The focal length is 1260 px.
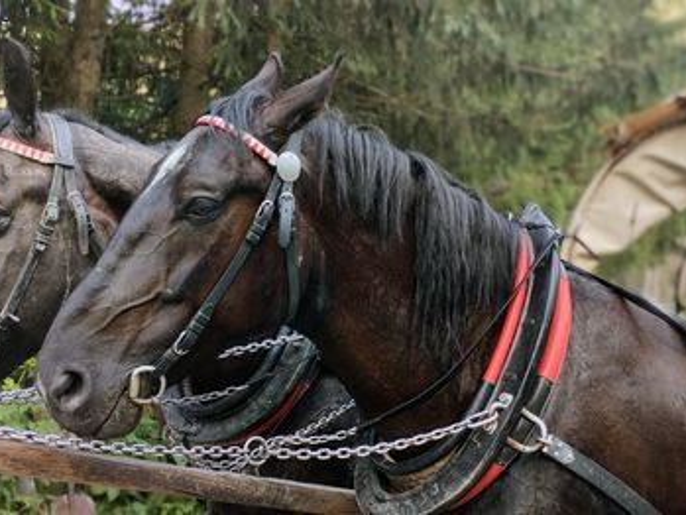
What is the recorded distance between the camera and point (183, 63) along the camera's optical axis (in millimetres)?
7044

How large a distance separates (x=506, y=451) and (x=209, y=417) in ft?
4.26

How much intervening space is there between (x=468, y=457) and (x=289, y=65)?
4569 millimetres

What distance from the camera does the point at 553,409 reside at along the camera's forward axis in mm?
2969

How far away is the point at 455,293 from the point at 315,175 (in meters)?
0.44

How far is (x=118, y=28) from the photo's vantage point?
7.12 meters

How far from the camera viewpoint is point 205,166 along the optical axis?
2.77 metres

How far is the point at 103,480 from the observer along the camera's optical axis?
3.00m

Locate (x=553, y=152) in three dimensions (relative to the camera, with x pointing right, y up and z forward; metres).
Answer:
(1.76, 0.88, 10.52)

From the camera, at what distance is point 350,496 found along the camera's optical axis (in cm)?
334

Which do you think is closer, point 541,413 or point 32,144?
point 541,413

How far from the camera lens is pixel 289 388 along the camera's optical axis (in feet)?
12.5

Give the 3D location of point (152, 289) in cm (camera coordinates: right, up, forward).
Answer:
(-41, -7, 270)

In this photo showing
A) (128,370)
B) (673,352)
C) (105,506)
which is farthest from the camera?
(105,506)

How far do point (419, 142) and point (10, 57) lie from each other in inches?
191

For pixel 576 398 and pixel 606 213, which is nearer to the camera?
pixel 576 398

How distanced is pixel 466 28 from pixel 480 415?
488 centimetres

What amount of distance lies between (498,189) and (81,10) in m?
4.47

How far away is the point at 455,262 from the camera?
2964 mm

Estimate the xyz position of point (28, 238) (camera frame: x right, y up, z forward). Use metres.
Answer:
(-0.84, 0.05, 3.41)

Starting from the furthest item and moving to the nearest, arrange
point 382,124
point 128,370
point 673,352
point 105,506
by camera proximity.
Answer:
1. point 382,124
2. point 105,506
3. point 673,352
4. point 128,370

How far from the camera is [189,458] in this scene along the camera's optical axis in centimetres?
370

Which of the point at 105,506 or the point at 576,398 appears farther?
the point at 105,506
